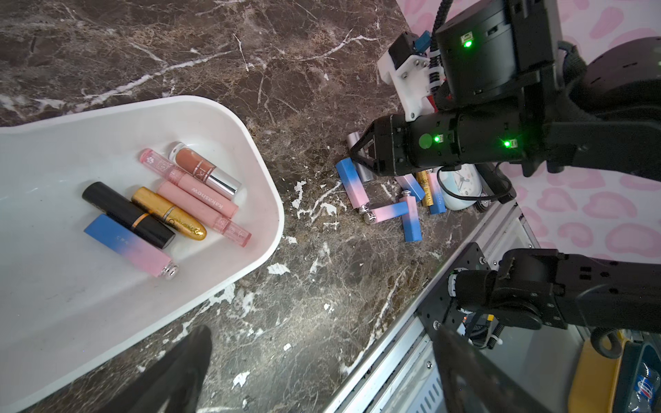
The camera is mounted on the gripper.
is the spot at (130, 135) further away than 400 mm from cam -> No
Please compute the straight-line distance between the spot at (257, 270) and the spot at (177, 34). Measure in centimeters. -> About 29.4 cm
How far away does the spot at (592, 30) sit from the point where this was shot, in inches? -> About 15.2 in
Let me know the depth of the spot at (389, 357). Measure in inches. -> About 12.7 in
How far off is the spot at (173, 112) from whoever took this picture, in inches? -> About 8.6 in
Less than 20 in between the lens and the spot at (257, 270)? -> Yes
